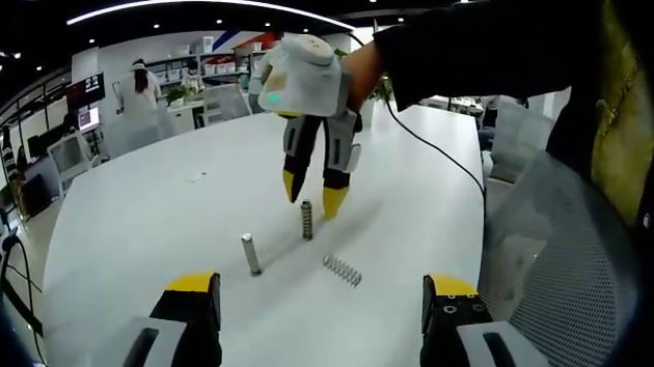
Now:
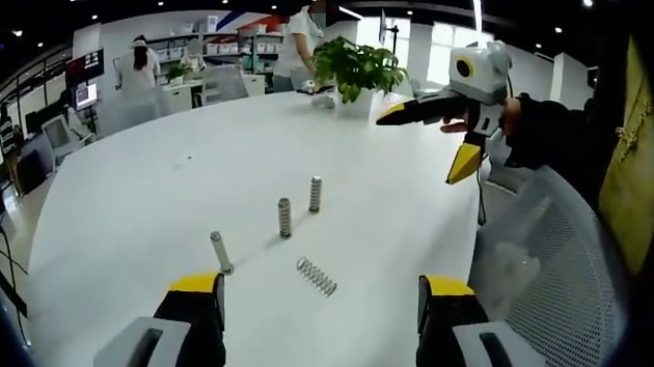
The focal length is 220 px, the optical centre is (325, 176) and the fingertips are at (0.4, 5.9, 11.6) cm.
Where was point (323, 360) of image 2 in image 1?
[350, 355]
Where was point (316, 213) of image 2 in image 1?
[333, 216]
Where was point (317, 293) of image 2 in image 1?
[343, 285]
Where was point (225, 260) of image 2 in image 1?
[255, 262]
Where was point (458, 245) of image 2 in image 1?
[468, 238]
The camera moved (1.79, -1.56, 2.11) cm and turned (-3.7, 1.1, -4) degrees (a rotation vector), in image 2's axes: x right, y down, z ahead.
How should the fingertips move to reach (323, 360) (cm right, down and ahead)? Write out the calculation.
In image 1: (350, 355)
Lens distortion: too large to triangulate
Depth ≈ 14.5 cm
Right of the camera ≈ -0.2 cm
Down from the camera ≈ 16.4 cm
From the fingertips = (right, down, depth) - fingertips = (-0.2, 16.4, 14.5) - (0.4, 5.9, 11.6) = (-0.6, 10.5, 2.9) cm
Between the fingers? no
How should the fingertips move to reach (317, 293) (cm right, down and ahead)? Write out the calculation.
In image 1: (343, 285)
Lens distortion: too large to triangulate
Depth ≈ 21.2 cm
Right of the camera ≈ -0.9 cm
Down from the camera ≈ 12.5 cm
From the fingertips = (right, down, depth) - fingertips = (-0.9, 12.5, 21.2) - (0.4, 5.9, 11.6) = (-1.3, 6.6, 9.6) cm
Between the fingers? no
